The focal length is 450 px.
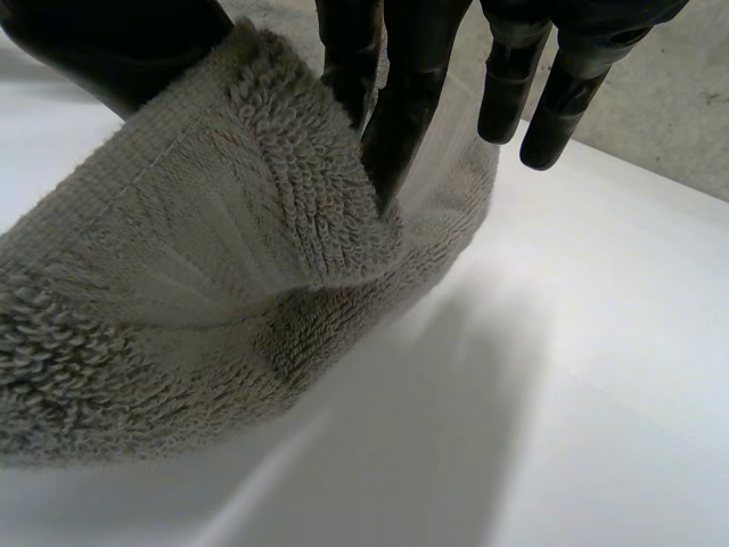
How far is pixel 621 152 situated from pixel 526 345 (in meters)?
0.494

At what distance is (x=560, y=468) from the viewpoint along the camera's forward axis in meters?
0.219

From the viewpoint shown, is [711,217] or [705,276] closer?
[705,276]

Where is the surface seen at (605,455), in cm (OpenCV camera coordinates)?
(12.6, 9.6, 23.0)

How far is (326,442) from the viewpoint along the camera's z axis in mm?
208

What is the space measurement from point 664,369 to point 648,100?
469mm

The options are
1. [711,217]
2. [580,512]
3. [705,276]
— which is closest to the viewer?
[580,512]

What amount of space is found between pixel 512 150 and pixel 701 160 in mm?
277

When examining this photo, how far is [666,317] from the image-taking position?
31.8 cm

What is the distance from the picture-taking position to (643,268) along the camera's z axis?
0.366 m

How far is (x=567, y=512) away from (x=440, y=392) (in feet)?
0.260

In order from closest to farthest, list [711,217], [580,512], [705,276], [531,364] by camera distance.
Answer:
[580,512] → [531,364] → [705,276] → [711,217]

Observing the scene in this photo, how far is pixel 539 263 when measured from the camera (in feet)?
1.143

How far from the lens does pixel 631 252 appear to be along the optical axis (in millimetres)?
384

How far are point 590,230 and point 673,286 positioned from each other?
82 mm

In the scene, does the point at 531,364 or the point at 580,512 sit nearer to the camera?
the point at 580,512

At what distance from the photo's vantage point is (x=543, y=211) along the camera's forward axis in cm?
42.5

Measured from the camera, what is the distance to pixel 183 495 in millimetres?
186

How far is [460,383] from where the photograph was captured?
248mm

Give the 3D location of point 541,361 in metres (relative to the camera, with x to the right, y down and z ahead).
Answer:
(0.109, 0.055, 0.269)

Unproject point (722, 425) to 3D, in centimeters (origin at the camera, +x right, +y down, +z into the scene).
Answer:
(21.1, 9.1, 26.0)

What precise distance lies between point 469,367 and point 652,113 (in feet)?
1.781

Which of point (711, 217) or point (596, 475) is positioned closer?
point (596, 475)
